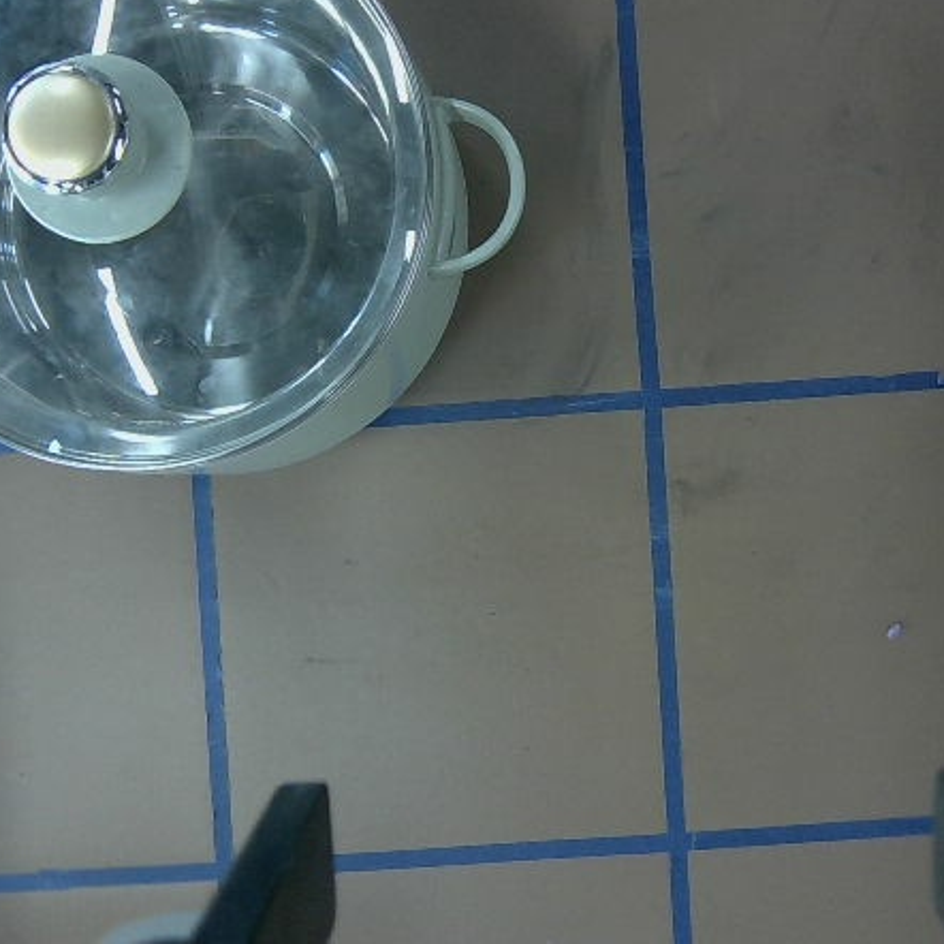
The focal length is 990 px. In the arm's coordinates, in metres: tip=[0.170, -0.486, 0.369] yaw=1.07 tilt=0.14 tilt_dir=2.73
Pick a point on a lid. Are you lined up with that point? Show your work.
Lid: at (150, 152)
Spot straight below the gripper: (586, 569)
Gap right in the image: about -0.156 m
Gap up in the image: about 0.168 m
Image right, in the arm's axes = (cos(yaw), sin(yaw)) = (cos(1.07), sin(1.07)) = (0.480, 0.877)
Image up, in the arm's axes = (-sin(yaw), cos(yaw)) = (-0.877, 0.480)
Move = gap right * image right + gap up * image up = -0.156 * (0.480, 0.877) + 0.168 * (-0.877, 0.480) = (-0.222, -0.056) m
Target = tip + move = (0.170, -0.486) + (-0.222, -0.056) = (-0.052, -0.542) m
Distance to move = sqrt((-0.222)^2 + (-0.056)^2) = 0.229 m
Lined up (within 0.02 m)? 0.229 >= 0.02, so no
